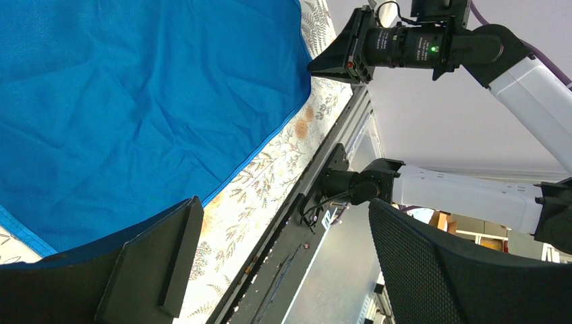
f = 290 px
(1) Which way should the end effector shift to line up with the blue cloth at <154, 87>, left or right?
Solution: left
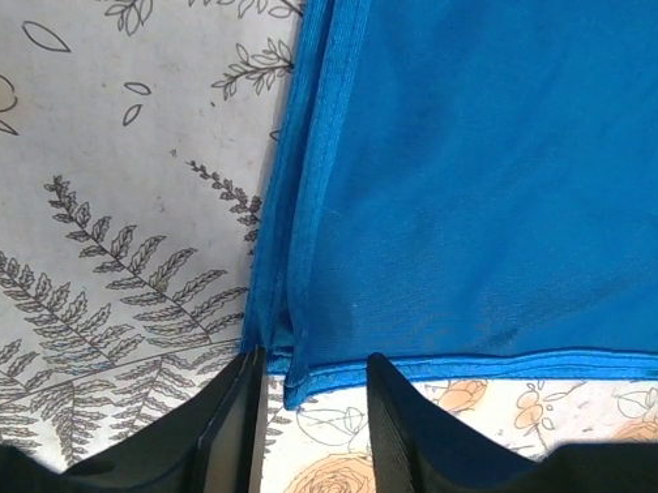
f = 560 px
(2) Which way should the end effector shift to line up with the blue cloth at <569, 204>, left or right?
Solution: right
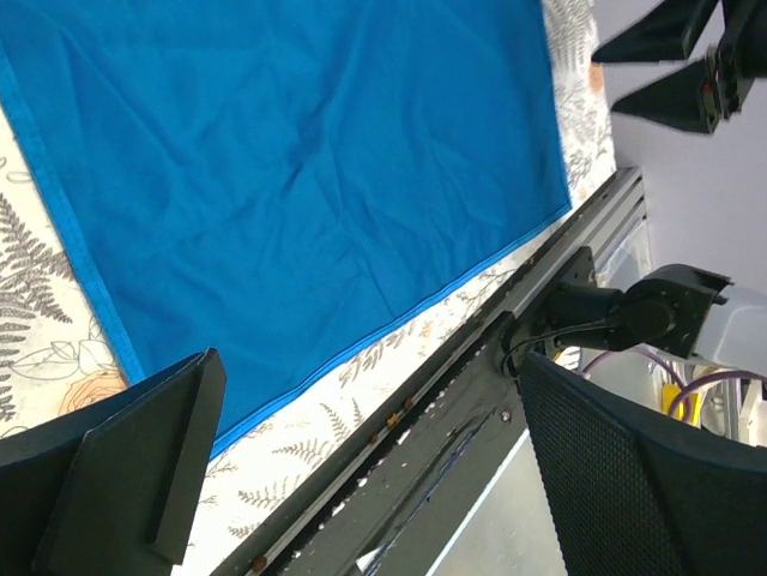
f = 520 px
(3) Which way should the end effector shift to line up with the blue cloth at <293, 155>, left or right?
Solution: left
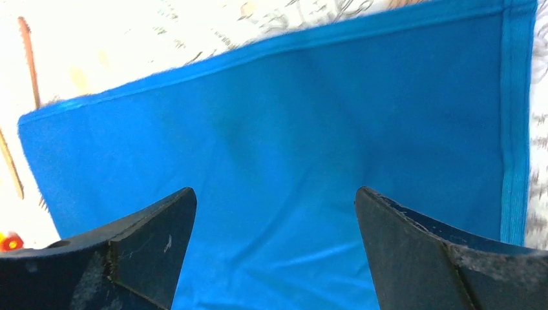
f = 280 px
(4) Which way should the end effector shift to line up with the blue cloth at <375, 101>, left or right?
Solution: right
